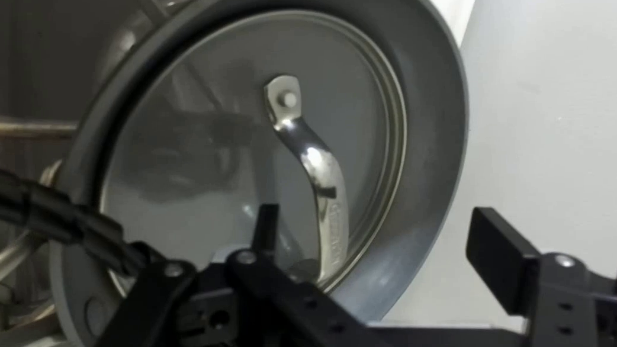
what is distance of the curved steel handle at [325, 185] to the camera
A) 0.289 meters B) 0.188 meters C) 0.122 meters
B)
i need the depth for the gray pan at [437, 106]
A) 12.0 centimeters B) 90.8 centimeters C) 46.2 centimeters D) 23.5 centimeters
D)
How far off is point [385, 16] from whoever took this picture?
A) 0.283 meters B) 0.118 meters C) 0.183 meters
C)
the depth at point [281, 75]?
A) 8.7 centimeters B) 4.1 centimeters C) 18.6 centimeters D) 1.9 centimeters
C)
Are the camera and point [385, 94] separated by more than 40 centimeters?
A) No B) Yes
A)
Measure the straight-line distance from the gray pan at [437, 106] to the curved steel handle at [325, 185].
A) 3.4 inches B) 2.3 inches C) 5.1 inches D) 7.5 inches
A)
